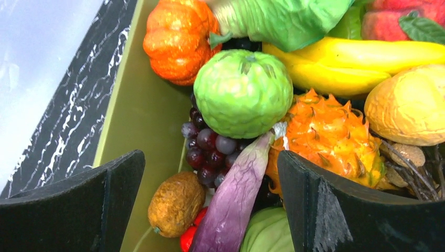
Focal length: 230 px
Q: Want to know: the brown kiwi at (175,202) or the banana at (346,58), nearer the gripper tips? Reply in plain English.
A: Of the brown kiwi at (175,202) and the banana at (346,58), the one closer to the gripper's fingertips is the brown kiwi.
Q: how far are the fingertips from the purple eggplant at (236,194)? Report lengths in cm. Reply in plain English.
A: The straight-line distance between the gripper tips and the purple eggplant at (236,194) is 5.1cm.
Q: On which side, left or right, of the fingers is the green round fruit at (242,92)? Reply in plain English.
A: To line up with the green round fruit at (242,92), the gripper must shift right.
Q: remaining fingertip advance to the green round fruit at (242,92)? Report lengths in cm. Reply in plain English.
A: Moving straight along its axis, the tool tip reaches the level of the green round fruit at (242,92) after 2.9cm.
